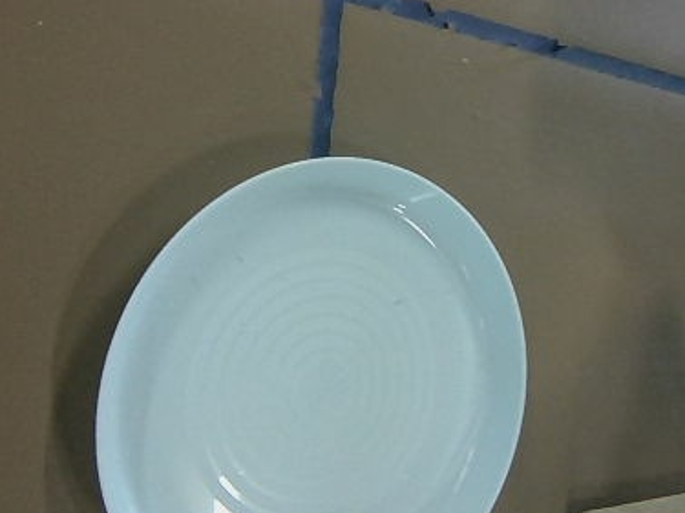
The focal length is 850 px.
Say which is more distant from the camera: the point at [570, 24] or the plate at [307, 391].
That's the point at [570, 24].

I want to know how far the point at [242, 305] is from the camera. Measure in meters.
Maybe 0.335 m.

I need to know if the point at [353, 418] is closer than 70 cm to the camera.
Yep.

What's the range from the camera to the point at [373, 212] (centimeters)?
The camera is 35.9 cm from the point at [373, 212].

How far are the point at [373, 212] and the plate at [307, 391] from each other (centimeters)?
7.8 cm or so.

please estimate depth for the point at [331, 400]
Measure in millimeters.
Close to 357 mm.

